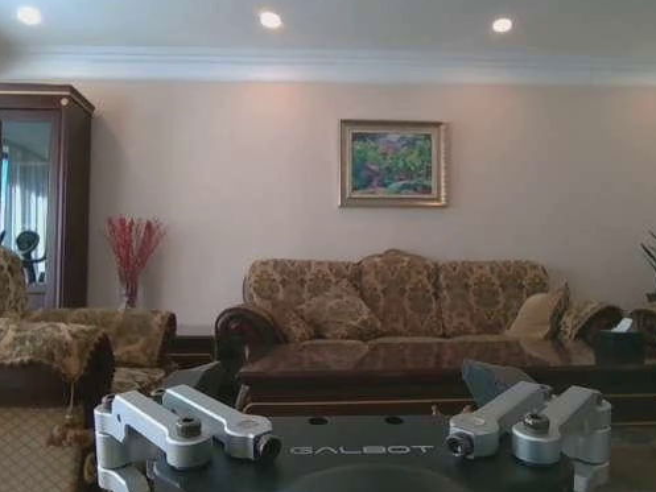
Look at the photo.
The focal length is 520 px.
Seen from the camera, the surface at 100,49 lies at a depth of 3.68 m.
Comparing how far the surface at 635,466 and the surface at 271,75 are from the camera, the nearer is the surface at 635,466.
Measured from the camera, the surface at 590,100 is 3.98 m away.
The estimated distance from the surface at 635,466 to the surface at 514,125 is 2.52 m.
The surface at 643,164 lies at roughly 3.96 m from the camera.
